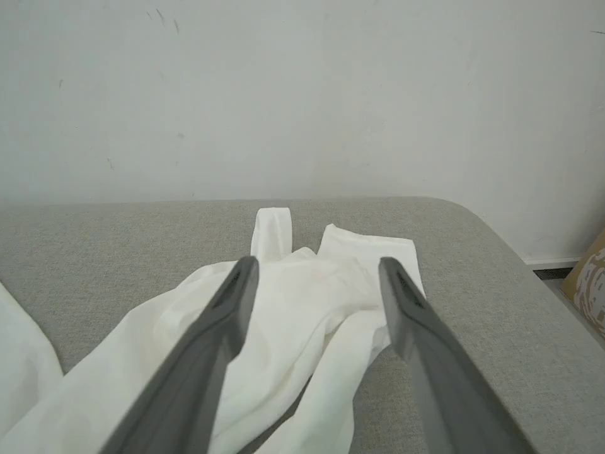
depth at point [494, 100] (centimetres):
51.3
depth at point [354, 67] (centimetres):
46.3
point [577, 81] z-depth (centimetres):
50.2
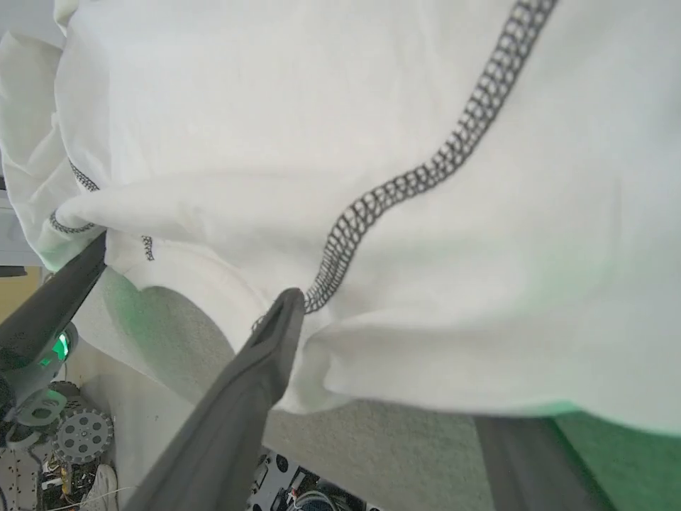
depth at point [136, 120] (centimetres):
19.7
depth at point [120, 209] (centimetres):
17.5
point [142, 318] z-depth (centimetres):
23.7
